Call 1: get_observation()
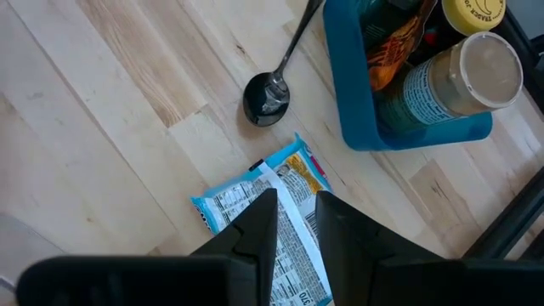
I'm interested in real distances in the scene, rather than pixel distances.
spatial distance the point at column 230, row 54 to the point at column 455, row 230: 316 mm
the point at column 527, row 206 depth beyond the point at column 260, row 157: 55 mm
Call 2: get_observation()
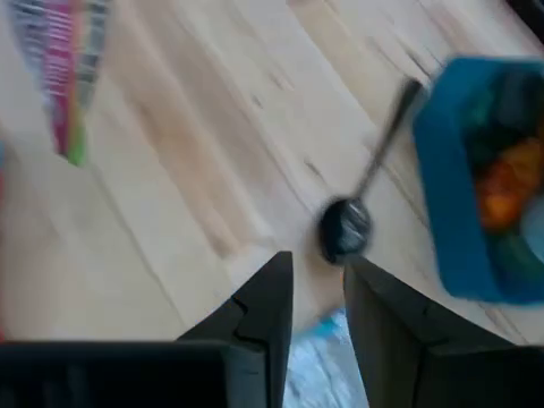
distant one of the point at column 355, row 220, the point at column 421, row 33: the point at column 421, row 33
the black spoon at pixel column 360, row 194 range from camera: 303 mm
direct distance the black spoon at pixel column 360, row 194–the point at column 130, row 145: 187 mm
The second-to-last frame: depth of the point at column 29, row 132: 224 mm
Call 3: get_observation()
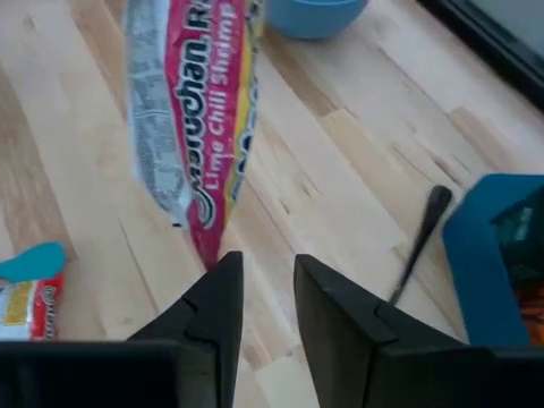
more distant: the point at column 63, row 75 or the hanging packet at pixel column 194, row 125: the point at column 63, row 75
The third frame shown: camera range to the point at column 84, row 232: 307 mm
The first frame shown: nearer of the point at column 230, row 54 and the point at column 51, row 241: the point at column 51, row 241
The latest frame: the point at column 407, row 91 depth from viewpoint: 424 mm
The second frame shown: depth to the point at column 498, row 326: 287 mm
